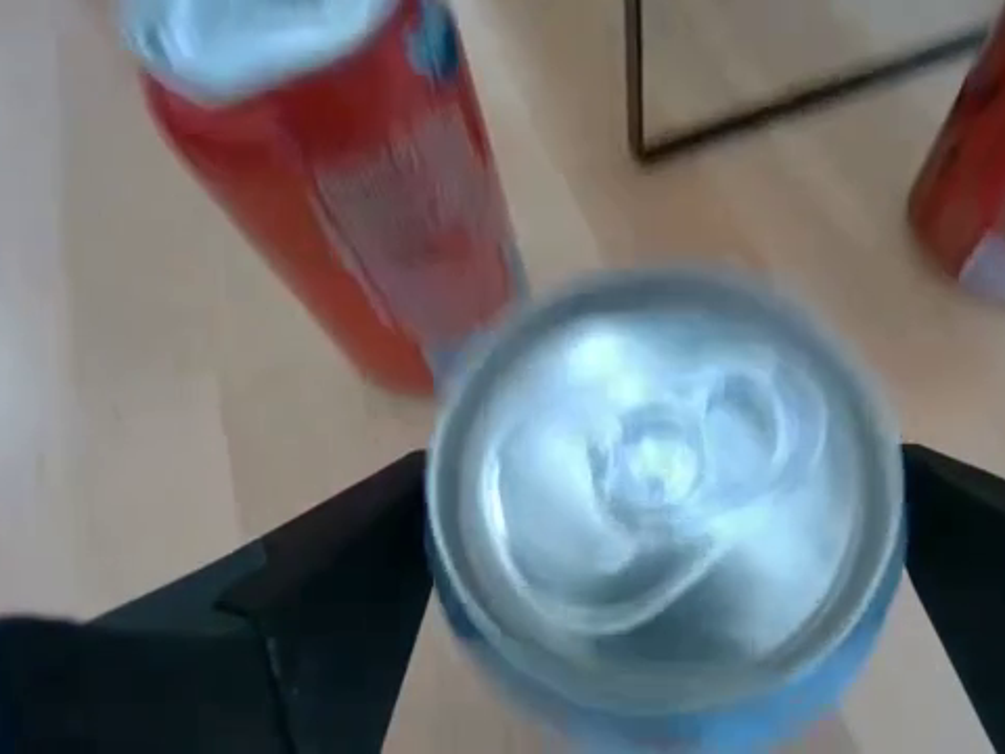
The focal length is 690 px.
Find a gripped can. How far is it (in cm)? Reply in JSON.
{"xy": [668, 480], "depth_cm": 9.0}
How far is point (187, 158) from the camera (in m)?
0.132
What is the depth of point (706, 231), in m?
0.246
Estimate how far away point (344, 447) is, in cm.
21.6
